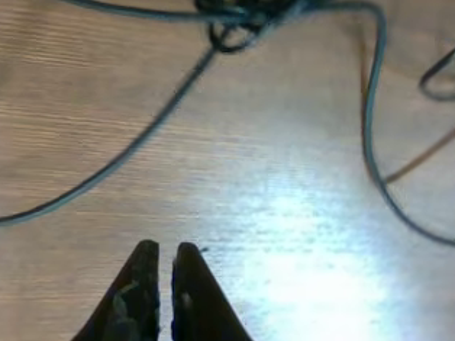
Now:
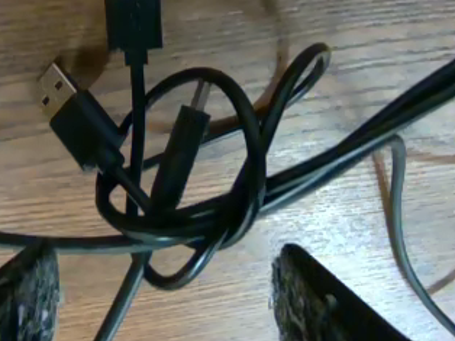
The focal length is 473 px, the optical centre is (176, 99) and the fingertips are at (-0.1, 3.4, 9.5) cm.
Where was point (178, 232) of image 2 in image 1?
[252, 8]
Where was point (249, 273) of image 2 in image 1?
[260, 128]
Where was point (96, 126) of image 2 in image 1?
out of view
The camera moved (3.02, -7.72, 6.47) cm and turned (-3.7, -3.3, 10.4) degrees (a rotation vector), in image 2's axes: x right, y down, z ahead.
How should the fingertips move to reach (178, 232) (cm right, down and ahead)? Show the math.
Match in image 1: (252, 8)
Lens distortion: small
Without the rotation = (252, 8) rotated by (3.7, 3.3, -10.4) degrees = (260, -40)
Parallax in y = -40 − 232 = -272 px
Pixels from centre = -40 − 99 = -139 px
Depth = (focal length × move down − pixels from centre × move ahead) ÷ parallax = (473 × (-7.72) − (-139) × 6.47) ÷ (-272) = (-3651.56 − (-899.33)) ÷ (-272) = -2752.23 ÷ (-272) = 10.1 cm
Right of the camera = (x − centre x) × depth ÷ focal length = (178 − 176) × 10.1 ÷ 473 = 0.0 cm
Down from the camera = (y − centre y) × depth ÷ focal length = (232 − 99) × 10.1 ÷ 473 = 2.8 cm
Offset = (right, down, depth) − fingertips = (0.0, 2.8, 10.1) − (-0.1, 3.4, 9.5) = (0.1, -0.6, 0.6) cm
Between the fingers? maybe
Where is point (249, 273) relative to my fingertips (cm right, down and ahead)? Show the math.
Match in image 1: (260, 128)
Lens distortion: small
Without the rotation = (260, 128) rotated by (3.7, 3.3, -10.4) degrees = (289, 79)
Parallax in y = 79 − 273 = -194 px
Pixels from centre = 79 − 99 = -20 px
Depth = (focal length × move down − pixels from centre × move ahead) ÷ parallax = (473 × (-7.72) − (-20) × 6.47) ÷ (-194) = (-3651.56 − (-129.4)) ÷ (-194) = -3522.16 ÷ (-194) = 18.2 cm
Right of the camera = (x − centre x) × depth ÷ focal length = (249 − 176) × 18.2 ÷ 473 = 2.8 cm
Down from the camera = (y − centre y) × depth ÷ focal length = (273 − 99) × 18.2 ÷ 473 = 6.7 cm
Offset = (right, down, depth) − fingertips = (2.8, 6.7, 18.2) − (-0.1, 3.4, 9.5) = (2.9, 3.3, 8.7) cm
Between the fingers? no
